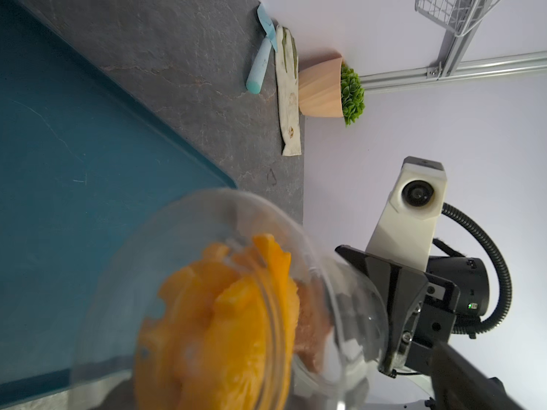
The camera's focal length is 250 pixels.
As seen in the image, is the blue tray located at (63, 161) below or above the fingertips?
above
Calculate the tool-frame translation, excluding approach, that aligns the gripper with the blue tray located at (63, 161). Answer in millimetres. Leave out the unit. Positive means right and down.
[-171, -41]
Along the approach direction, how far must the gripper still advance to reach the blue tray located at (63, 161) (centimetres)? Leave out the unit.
11
